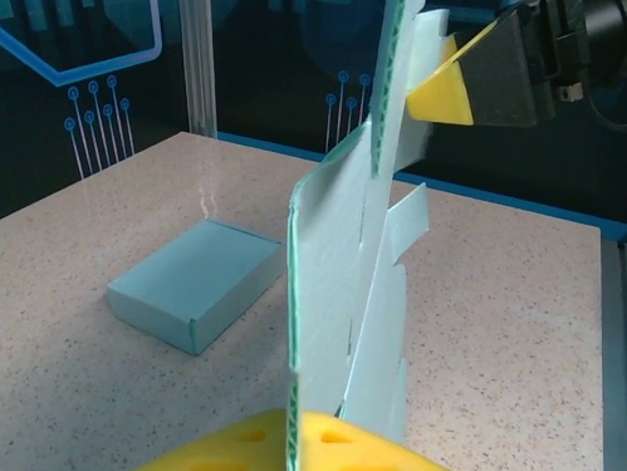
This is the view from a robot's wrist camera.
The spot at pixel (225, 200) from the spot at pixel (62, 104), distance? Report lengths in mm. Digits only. 261
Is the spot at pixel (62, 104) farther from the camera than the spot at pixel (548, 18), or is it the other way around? spot at pixel (62, 104)
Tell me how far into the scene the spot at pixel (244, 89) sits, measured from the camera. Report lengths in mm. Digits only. 886
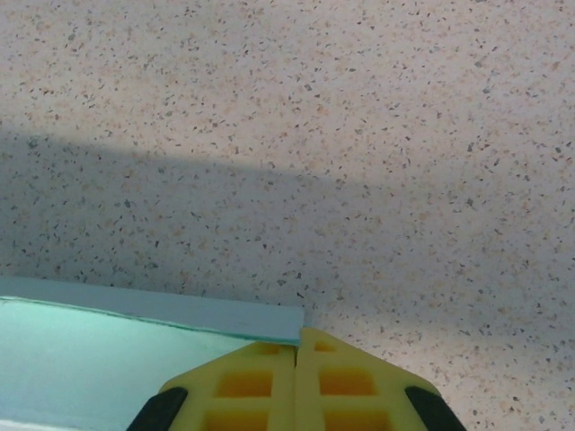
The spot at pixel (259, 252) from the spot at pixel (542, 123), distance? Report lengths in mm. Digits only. 175
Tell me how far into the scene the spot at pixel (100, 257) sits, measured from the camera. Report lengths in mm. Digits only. 194
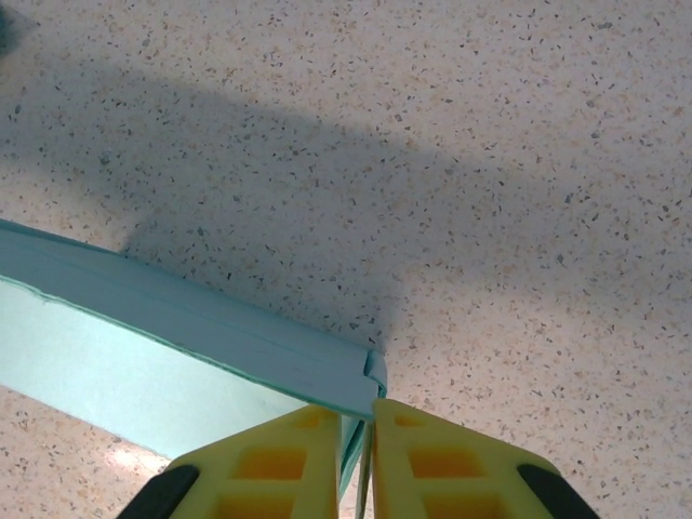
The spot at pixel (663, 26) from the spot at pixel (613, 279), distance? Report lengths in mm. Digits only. 138
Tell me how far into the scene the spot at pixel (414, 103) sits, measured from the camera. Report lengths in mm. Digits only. 228
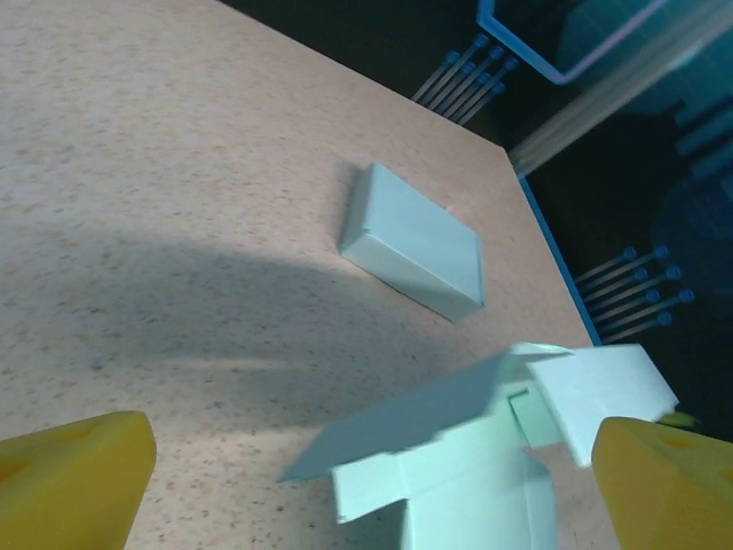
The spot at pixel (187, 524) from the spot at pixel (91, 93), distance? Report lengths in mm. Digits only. 308
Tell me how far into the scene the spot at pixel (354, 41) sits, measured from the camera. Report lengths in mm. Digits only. 575
